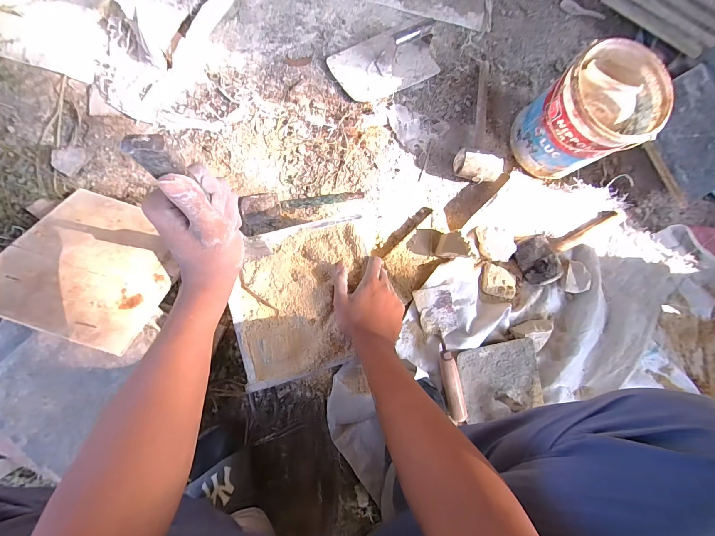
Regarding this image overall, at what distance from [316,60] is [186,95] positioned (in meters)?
0.280

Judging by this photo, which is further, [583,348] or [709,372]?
[709,372]

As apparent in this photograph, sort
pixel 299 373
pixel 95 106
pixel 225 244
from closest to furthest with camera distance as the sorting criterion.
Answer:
1. pixel 225 244
2. pixel 299 373
3. pixel 95 106

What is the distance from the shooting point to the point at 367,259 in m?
0.509

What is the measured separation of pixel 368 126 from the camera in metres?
0.661

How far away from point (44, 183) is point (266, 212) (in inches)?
15.96

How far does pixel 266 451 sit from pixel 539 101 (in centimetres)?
85.3

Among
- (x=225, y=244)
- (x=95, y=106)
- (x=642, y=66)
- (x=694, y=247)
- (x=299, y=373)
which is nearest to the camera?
(x=225, y=244)

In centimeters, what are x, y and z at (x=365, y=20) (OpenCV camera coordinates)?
(1.8, -56.3, 71.4)

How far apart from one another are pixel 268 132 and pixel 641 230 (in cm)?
85.2

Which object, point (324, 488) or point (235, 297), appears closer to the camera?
point (235, 297)

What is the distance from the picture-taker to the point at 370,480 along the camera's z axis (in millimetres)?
578

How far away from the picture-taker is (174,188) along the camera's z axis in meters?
0.203

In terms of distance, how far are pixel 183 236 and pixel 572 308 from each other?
74.8 cm

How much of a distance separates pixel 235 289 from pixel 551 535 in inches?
18.15

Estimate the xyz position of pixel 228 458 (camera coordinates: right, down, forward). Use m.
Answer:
(-0.223, 0.330, 0.543)

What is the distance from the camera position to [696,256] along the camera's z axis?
2.287 ft

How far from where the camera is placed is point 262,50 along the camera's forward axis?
2.224ft

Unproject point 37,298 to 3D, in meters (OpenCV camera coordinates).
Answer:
(-0.476, 0.046, 0.468)

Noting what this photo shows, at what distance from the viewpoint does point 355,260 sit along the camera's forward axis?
0.507 metres

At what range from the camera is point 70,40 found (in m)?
0.624

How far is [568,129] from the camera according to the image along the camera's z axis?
0.561m

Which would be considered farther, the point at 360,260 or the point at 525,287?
the point at 525,287
